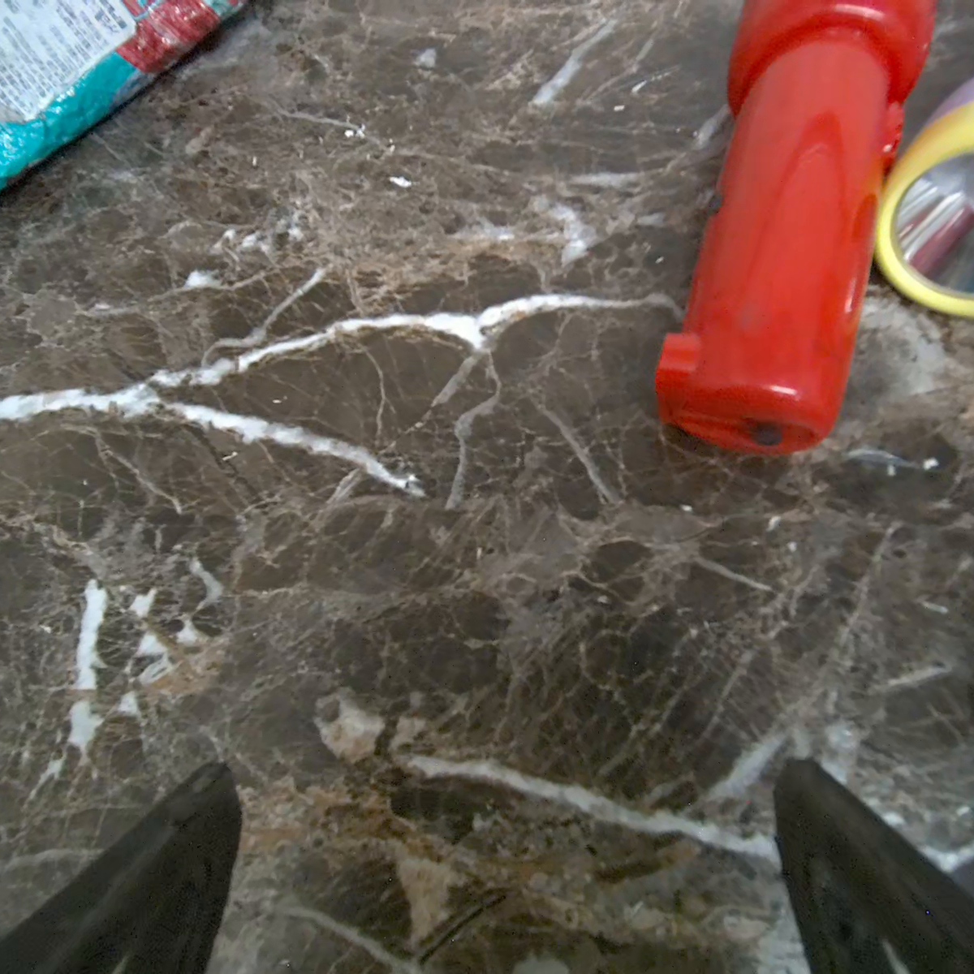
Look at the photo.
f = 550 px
Please estimate how far the outer red flashlight @ column 829, row 58 lies ahead of the gripper tips along its pointing axis. (in cm)
=> ~9.0 cm.
Which direction and how far sideways to align the fingertips with the outer red flashlight @ column 829, row 58 (cm)?
=> 7.4 cm right.
camera image wise should i go up or down to be aiming at the outer red flashlight @ column 829, row 58
=> Up.
